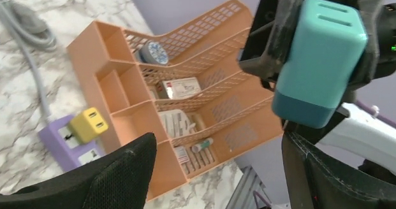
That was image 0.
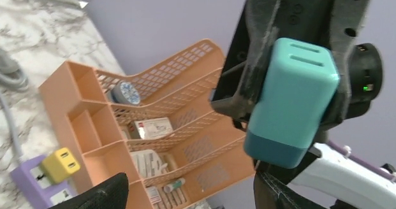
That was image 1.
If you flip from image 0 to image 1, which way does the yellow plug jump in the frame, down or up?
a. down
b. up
a
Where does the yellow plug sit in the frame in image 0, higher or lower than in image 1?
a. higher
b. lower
a
